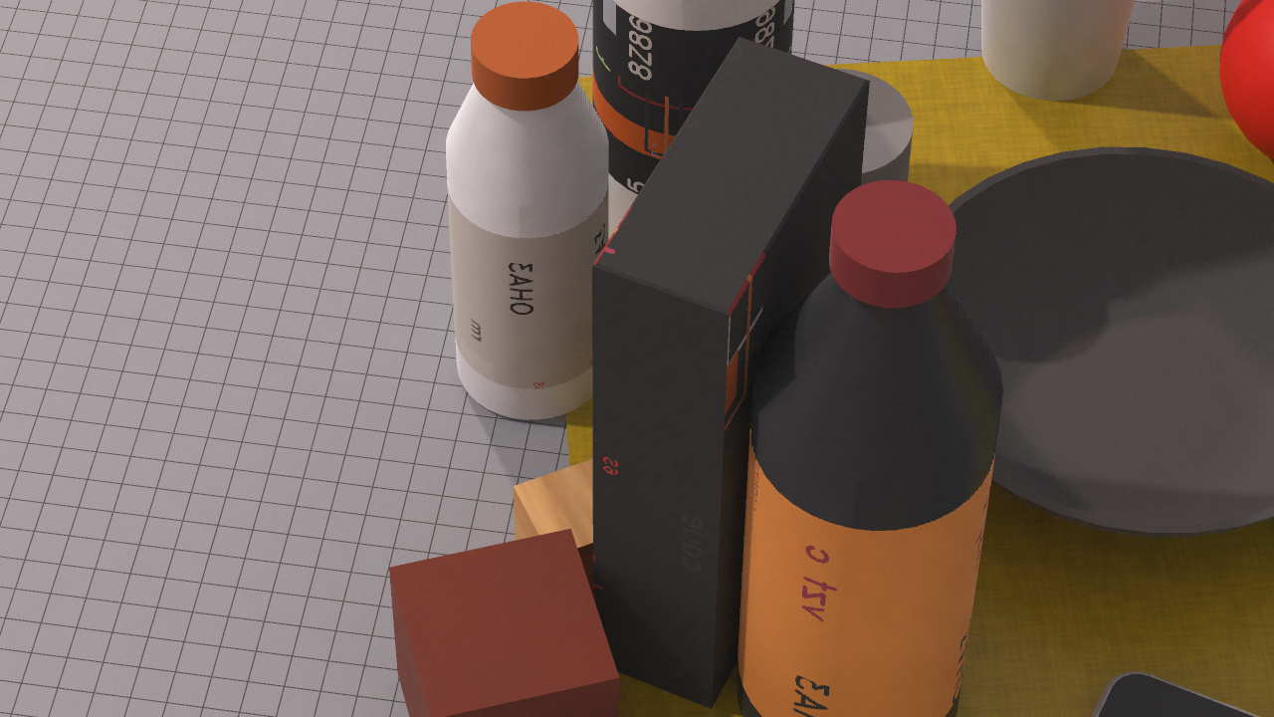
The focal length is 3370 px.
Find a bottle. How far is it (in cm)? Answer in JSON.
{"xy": [526, 215], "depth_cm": 95.5}
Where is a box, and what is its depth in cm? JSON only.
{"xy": [700, 349], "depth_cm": 84.0}
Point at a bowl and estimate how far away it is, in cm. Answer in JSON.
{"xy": [1128, 336], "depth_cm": 104.4}
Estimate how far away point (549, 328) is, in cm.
99.4
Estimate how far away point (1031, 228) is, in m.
1.051
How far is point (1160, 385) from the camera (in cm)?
103.1
